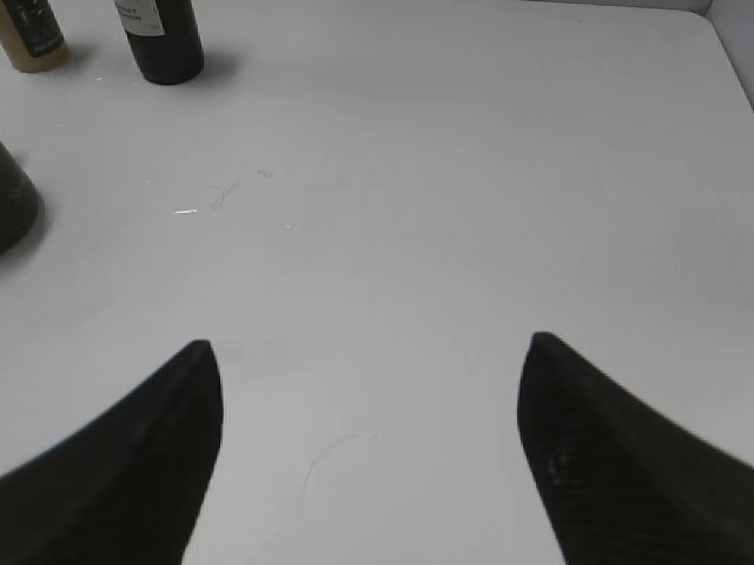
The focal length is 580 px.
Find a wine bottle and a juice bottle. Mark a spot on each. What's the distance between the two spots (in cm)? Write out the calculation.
Wine bottle: pixel (159, 40), depth ≈ 48.6 cm
Juice bottle: pixel (30, 35), depth ≈ 50.6 cm
Difference in the image plane ≈ 12.1 cm
Depth difference = 50.6 - 48.6 = 2.0 cm
Total distance = √(difference in the image plane² + depth difference²) = √(12.1² + 2.0²) = 12.3 cm
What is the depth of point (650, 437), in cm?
8.1
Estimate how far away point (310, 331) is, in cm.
36.2
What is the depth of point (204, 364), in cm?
10.8
